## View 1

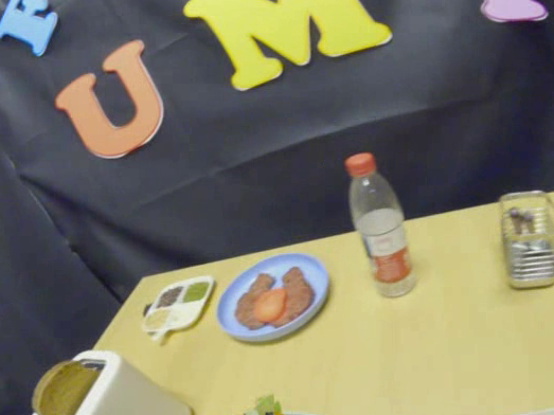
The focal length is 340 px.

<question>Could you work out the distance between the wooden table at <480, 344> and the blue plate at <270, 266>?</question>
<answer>around 41.4 cm</answer>
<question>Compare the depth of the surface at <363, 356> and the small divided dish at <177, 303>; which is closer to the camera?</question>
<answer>the surface at <363, 356></answer>
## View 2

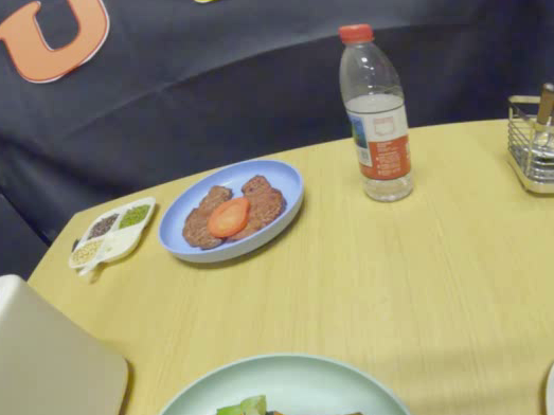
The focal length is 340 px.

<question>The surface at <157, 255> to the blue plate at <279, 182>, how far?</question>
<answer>around 20.6 cm</answer>
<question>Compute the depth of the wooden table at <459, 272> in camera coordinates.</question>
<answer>around 27.8 cm</answer>
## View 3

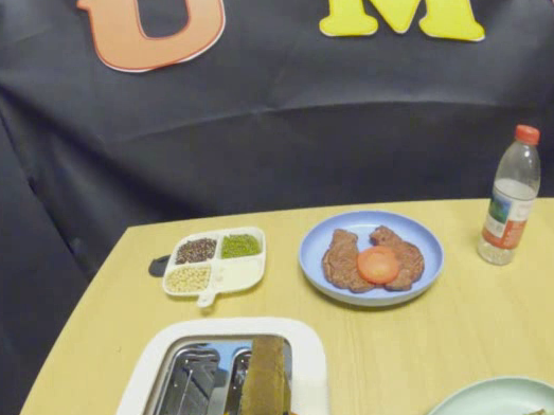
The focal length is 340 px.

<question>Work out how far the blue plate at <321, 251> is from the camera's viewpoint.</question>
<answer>around 49.7 cm</answer>
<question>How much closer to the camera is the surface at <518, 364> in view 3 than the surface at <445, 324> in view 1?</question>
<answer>11.2 cm</answer>
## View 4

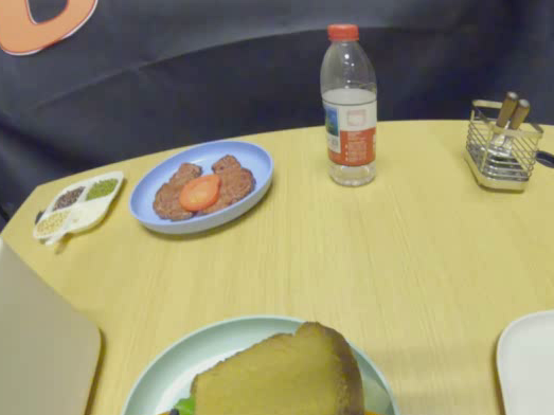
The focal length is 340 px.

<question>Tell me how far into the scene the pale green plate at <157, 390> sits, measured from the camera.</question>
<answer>around 22.2 cm</answer>
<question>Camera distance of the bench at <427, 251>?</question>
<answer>around 32.9 cm</answer>
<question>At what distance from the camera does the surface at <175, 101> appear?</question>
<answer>around 67.9 cm</answer>
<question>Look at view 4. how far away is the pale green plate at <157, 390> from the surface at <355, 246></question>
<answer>around 25.1 cm</answer>
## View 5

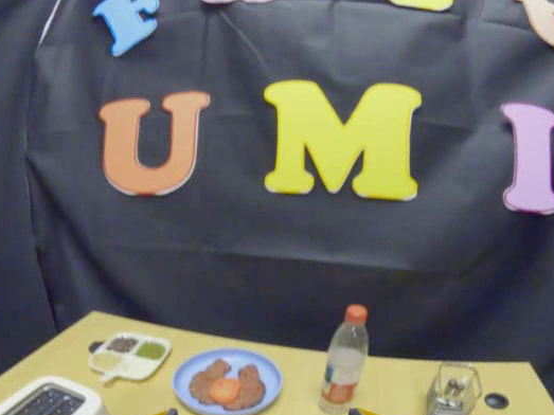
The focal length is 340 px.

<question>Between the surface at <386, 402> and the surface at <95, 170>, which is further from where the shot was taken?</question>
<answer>the surface at <95, 170></answer>
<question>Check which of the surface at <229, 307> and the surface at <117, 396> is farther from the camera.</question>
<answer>the surface at <229, 307></answer>
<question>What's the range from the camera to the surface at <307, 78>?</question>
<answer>around 77.2 cm</answer>
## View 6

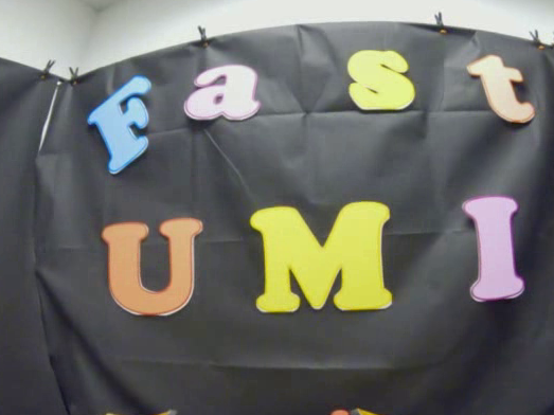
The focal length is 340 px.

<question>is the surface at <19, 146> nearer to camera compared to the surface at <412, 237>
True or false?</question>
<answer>false</answer>
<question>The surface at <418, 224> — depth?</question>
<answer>around 82.2 cm</answer>
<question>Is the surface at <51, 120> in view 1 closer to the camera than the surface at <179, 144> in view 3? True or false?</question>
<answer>false</answer>
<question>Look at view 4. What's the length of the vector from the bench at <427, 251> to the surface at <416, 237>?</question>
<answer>around 2.5 cm</answer>
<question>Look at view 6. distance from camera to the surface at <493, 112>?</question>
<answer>around 79.7 cm</answer>
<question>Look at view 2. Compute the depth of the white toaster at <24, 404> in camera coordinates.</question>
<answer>around 14.8 cm</answer>
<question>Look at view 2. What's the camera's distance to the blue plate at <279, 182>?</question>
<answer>around 47.7 cm</answer>
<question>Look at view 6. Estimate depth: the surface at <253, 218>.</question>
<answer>around 91.2 cm</answer>
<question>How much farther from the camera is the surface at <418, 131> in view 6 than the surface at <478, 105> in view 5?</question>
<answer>18.3 cm</answer>
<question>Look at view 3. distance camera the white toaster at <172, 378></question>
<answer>around 16.8 cm</answer>
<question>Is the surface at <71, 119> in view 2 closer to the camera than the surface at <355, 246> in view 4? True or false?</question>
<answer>false</answer>
